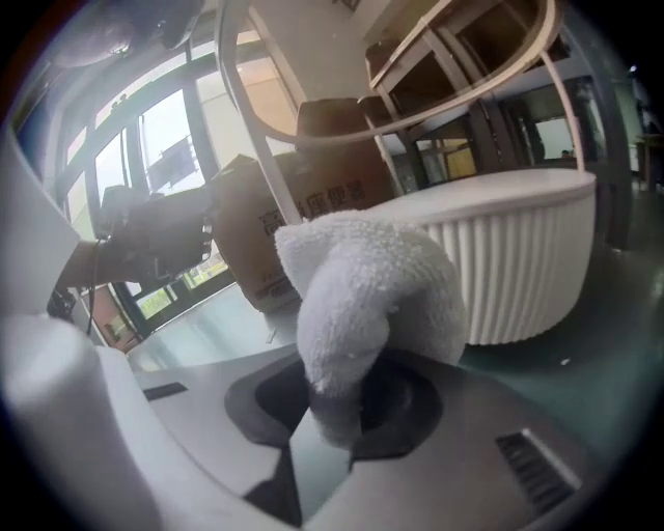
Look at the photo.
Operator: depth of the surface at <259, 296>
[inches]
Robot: ~19.8 in.
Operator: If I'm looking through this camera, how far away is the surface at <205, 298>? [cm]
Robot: ~130.4 cm.
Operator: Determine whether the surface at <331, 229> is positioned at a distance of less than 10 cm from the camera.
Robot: Yes.
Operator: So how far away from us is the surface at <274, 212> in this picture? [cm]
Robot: ~48.8 cm.
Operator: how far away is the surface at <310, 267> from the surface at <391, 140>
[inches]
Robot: ~65.9 in.
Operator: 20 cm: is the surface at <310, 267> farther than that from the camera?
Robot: No.
